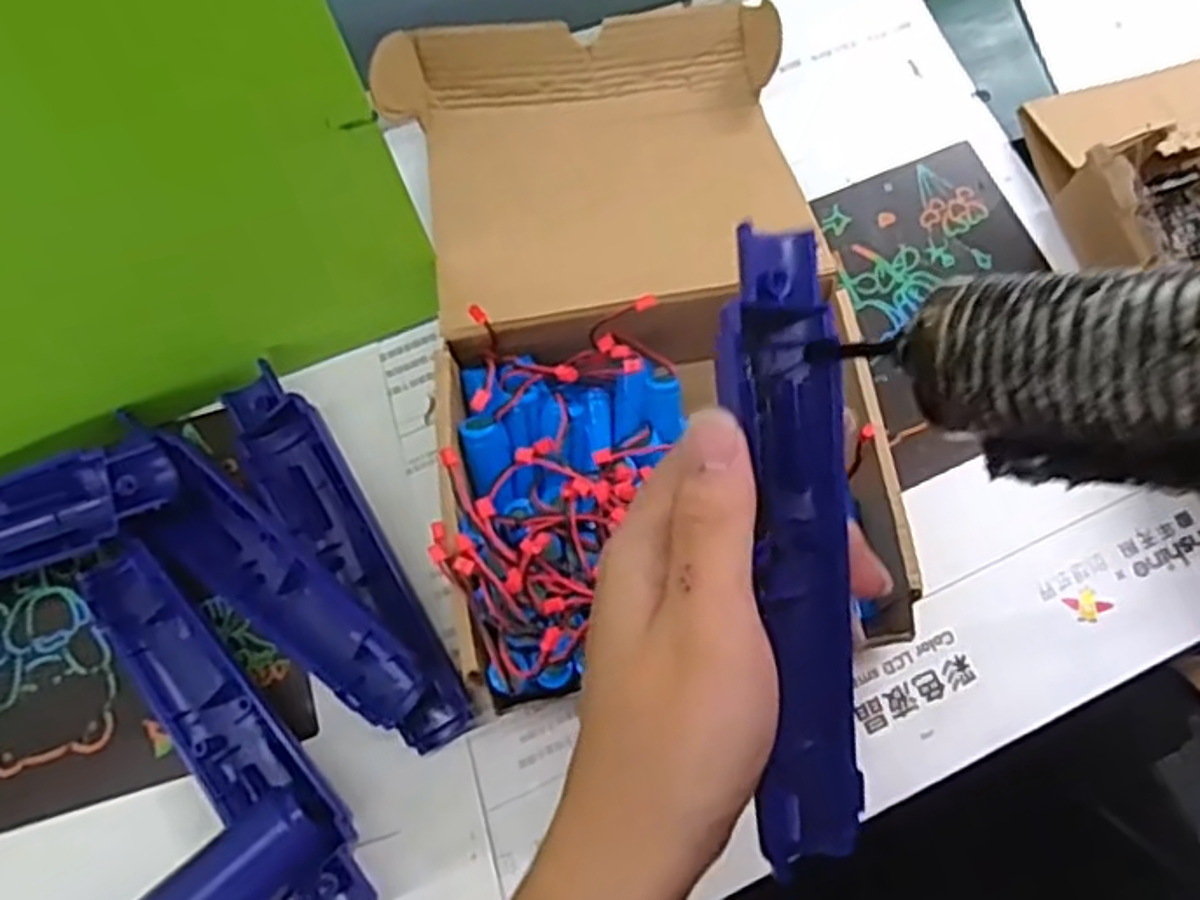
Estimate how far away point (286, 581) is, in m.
0.365
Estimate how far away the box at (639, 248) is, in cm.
40.7
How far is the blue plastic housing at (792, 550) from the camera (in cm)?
26.4
